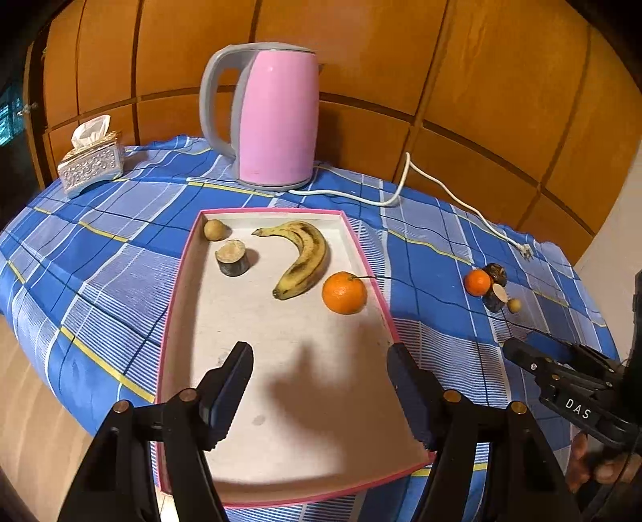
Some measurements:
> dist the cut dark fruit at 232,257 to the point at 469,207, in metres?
It's about 0.503 metres.
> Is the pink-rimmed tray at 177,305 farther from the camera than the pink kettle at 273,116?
No
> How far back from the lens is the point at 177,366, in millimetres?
It's about 165 millimetres away.
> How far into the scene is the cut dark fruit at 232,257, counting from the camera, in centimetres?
Around 23.5 centimetres.
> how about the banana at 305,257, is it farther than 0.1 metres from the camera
Yes
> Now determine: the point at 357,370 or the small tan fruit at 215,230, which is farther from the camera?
The small tan fruit at 215,230 is further away.
